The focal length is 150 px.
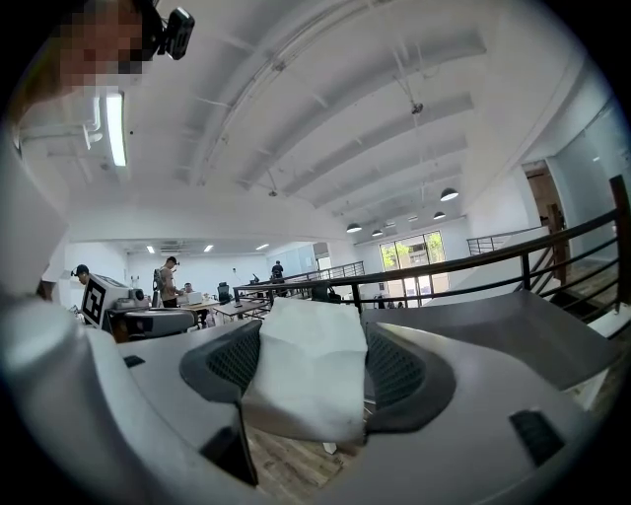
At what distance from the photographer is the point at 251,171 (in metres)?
3.396

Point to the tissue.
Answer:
(308, 380)

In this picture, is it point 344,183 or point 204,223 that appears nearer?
point 204,223

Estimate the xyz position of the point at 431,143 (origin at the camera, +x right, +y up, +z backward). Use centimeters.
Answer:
(320.6, 298.7, -293.6)

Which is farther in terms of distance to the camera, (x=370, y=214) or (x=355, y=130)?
(x=370, y=214)

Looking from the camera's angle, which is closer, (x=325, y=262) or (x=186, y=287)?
(x=186, y=287)

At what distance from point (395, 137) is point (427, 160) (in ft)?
5.222

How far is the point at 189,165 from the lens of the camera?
2.241 meters

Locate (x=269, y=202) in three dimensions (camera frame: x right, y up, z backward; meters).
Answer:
(-1.434, 1.580, -4.534)

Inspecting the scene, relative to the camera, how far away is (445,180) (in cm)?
424.1

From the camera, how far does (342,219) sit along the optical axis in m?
7.611

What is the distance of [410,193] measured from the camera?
546.7cm

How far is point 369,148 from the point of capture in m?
3.106

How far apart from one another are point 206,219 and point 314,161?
310.4 cm

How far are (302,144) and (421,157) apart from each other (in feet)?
11.719

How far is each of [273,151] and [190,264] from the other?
6511 millimetres

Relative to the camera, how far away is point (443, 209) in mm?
5624

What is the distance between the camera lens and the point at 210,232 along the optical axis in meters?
3.085
